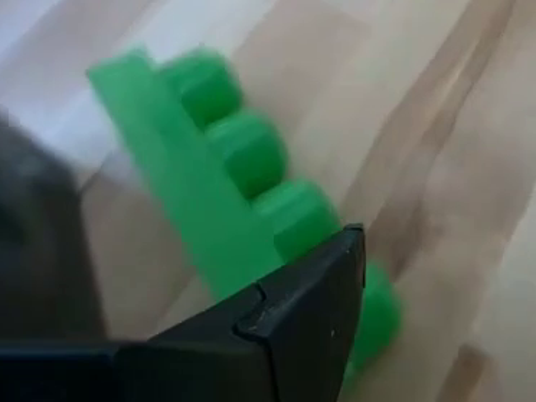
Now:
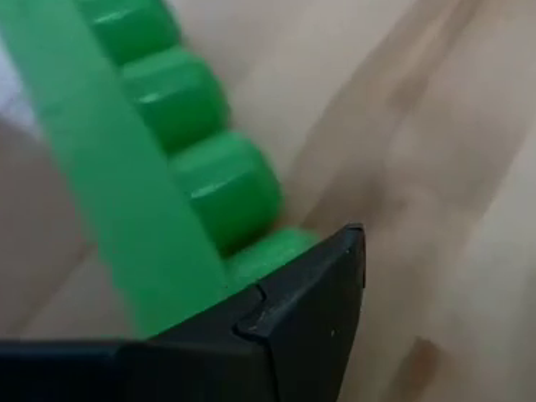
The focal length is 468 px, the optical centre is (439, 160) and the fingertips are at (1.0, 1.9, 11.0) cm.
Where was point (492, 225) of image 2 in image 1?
[520, 244]
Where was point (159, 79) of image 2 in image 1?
[233, 138]
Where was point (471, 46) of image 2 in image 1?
[493, 81]
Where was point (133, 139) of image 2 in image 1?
[220, 189]
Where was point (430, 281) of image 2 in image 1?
[469, 296]
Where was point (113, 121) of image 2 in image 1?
[203, 176]
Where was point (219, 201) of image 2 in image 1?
[292, 236]
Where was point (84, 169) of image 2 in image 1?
[183, 215]
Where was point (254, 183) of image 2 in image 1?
[318, 220]
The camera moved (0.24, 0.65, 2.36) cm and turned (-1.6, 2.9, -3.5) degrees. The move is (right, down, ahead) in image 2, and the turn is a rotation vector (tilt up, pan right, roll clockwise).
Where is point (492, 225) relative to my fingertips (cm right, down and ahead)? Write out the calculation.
Match in image 1: (520, 244)
Lens distortion: small
Corrected for the turn = (520, 244) rotated by (1.6, -2.9, 3.5) degrees = (491, 234)
Shift in y = 234 - 225 = 9 px, too small to triangulate
Depth by eye: about 15.0 cm
Right of the camera = (x - centre x) * depth / focal length = (492 - 439) * 15.0 / 468 = 1.7 cm
Down from the camera = (y - centre y) * depth / focal length = (225 - 160) * 15.0 / 468 = 2.1 cm
Offset = (right, down, depth) - fingertips = (1.7, 2.1, 15.0) - (1.0, 1.9, 11.0) = (0.7, 0.2, 4.0) cm
If I closed now, would that point be between the fingertips? no
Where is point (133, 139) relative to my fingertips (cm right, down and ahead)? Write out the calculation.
Match in image 1: (220, 189)
Lens distortion: small
Corrected for the turn = (220, 189) rotated by (1.6, -2.9, 3.5) degrees = (190, 162)
Shift in x = 190 - 133 = 57 px
Pixels from centre = 190 - 439 = -249 px
Depth = (focal length * move right - pixels from centre * move ahead) / shift = (468 * 0.24 - (-249) * 2.36) / 57 = (112.32 - (-587.64)) / 57 = 699.96 / 57 = 12.3 cm
Right of the camera = (x - centre x) * depth / focal length = (133 - 439) * 12.3 / 468 = -8.0 cm
Down from the camera = (y - centre y) * depth / focal length = (139 - 160) * 12.3 / 468 = -0.6 cm
Offset = (right, down, depth) - fingertips = (-8.0, -0.6, 12.3) - (1.0, 1.9, 11.0) = (-9.0, -2.5, 1.3) cm
If I closed now, would that point be between the fingertips? no
